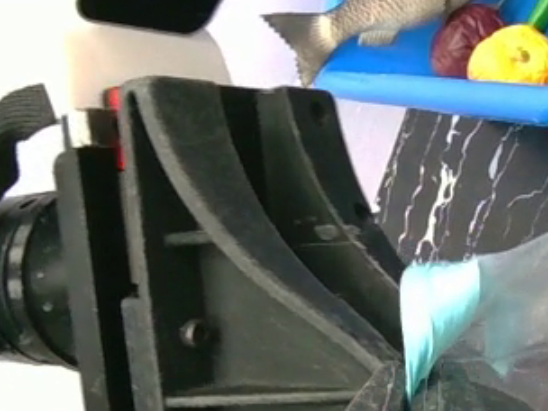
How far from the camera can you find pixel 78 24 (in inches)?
8.39

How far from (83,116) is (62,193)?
0.019m

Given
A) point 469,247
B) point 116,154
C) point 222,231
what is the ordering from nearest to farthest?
point 222,231, point 116,154, point 469,247

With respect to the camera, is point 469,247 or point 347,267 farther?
point 469,247

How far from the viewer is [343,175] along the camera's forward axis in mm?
220

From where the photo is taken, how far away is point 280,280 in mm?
180

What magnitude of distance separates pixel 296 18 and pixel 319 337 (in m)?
0.409

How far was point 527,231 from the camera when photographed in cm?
50.2

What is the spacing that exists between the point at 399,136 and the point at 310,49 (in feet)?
0.531

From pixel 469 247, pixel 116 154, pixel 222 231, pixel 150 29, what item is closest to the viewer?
pixel 222 231

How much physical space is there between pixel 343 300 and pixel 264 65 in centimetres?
52.4

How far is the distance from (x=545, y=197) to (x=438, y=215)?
0.382ft

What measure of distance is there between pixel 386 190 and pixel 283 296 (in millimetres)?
516

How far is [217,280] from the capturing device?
197 millimetres

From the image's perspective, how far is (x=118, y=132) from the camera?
8.04 inches

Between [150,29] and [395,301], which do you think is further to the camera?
[150,29]

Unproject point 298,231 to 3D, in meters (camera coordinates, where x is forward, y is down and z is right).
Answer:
(0.207, 0.007, 0.007)

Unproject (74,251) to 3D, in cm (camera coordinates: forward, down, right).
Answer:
(20.3, 1.2, -4.6)

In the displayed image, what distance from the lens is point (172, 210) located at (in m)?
0.196

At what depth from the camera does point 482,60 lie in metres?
0.494

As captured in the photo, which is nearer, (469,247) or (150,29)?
(150,29)

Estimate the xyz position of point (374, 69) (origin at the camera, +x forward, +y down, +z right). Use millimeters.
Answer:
(569, -97, 73)

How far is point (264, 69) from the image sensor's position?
2.259 feet
